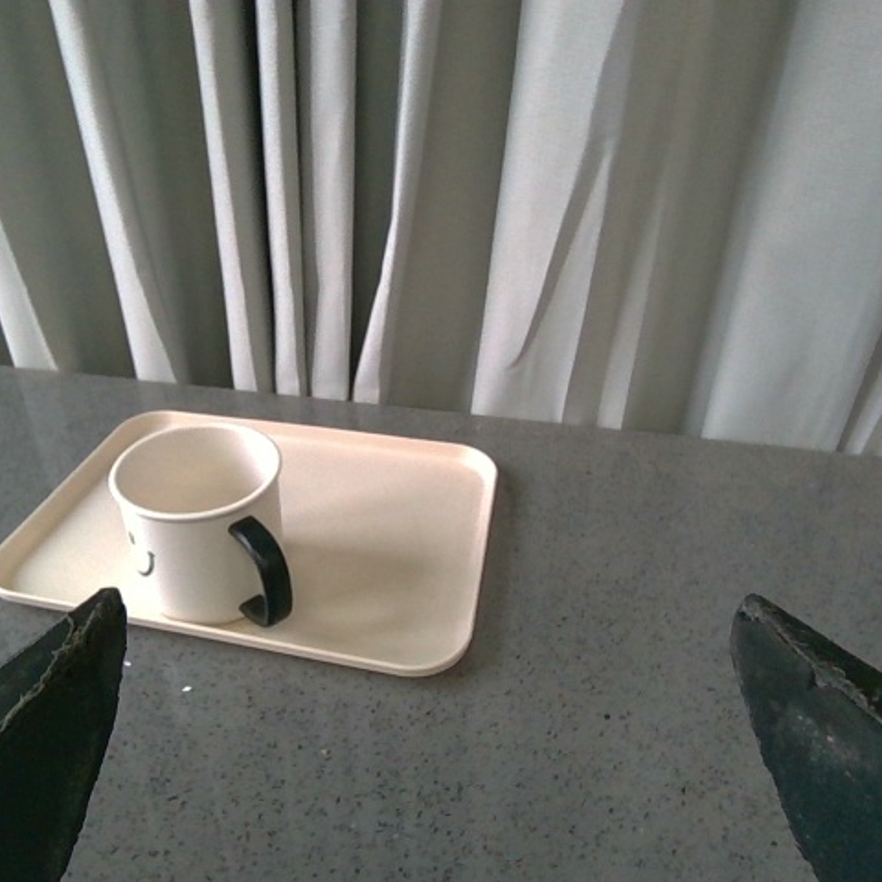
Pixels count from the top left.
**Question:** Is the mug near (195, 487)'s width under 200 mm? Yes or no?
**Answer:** Yes

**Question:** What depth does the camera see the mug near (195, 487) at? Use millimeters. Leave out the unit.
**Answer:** 468

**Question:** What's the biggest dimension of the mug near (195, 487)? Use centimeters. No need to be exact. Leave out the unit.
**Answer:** 12

